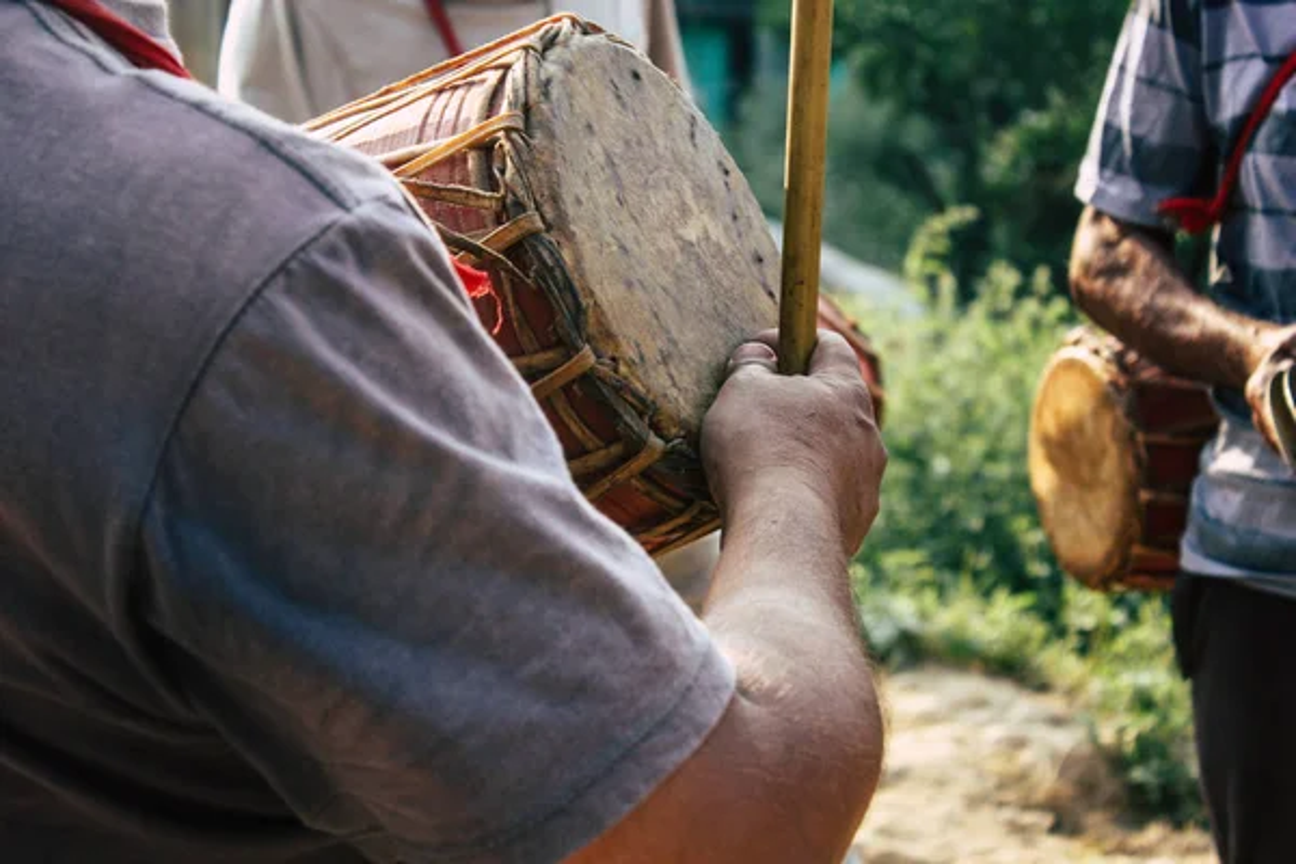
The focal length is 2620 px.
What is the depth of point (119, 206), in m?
1.019
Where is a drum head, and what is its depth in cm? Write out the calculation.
Position in the image: (649, 223)
Endpoints: (575, 33), (696, 439)
Size in the image = √((696 - 575)² + (439 - 33)²) = 424 px
Real size ≈ 22.6 cm
Depth = focal length · real size / size in the image = 2620 · 22.6 / 424 = 139.7 cm
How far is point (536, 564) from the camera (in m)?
1.038
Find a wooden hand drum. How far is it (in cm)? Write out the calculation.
Position in the image: (588, 249)
Endpoints: (489, 46), (718, 525)
Size in the image = √((718 - 489)² + (525 - 46)²) = 531 px
Real size ≈ 27.5 cm
Depth = focal length · real size / size in the image = 2620 · 27.5 / 531 = 135.7 cm
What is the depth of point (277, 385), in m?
1.012
